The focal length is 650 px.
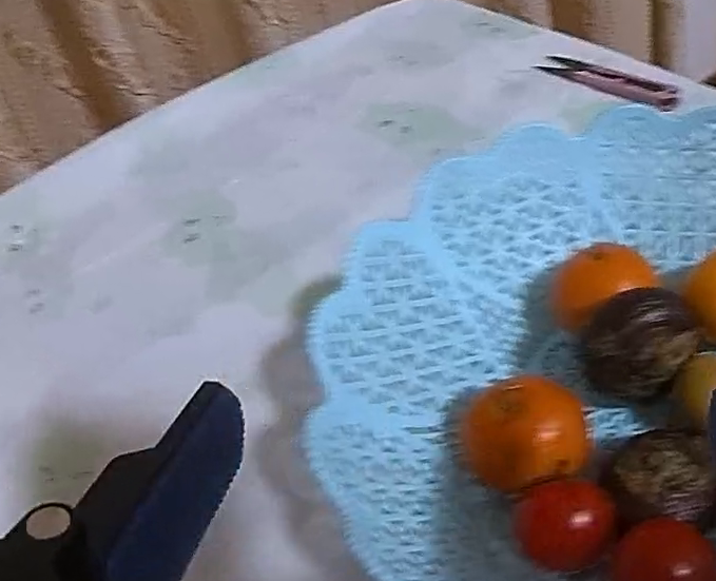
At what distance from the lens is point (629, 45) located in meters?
0.866

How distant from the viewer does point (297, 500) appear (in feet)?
0.727

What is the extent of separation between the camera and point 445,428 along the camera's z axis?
0.683 feet

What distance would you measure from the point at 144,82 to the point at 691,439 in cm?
56.6

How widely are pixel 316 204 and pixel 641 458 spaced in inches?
8.70

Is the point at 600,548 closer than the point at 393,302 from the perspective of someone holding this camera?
Yes

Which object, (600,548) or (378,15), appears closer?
(600,548)

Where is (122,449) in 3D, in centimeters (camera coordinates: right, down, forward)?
(-10.1, 6.9, 25.8)

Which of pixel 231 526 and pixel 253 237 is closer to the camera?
pixel 231 526

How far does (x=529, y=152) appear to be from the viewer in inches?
9.54

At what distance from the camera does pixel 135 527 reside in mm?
81

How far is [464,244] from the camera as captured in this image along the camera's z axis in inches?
9.46

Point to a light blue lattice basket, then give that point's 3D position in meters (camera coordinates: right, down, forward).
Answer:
[694, 146], at (0.132, -0.056, 0.227)

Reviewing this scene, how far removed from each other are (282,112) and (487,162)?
0.218 meters

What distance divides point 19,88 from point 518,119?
53.5 cm

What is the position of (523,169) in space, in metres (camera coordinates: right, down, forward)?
(0.064, -0.047, 0.243)

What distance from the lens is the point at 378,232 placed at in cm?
22.3

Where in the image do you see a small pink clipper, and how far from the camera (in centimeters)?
(615,82), 34.8 centimeters

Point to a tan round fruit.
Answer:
(701, 380)

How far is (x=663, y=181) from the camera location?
236 millimetres
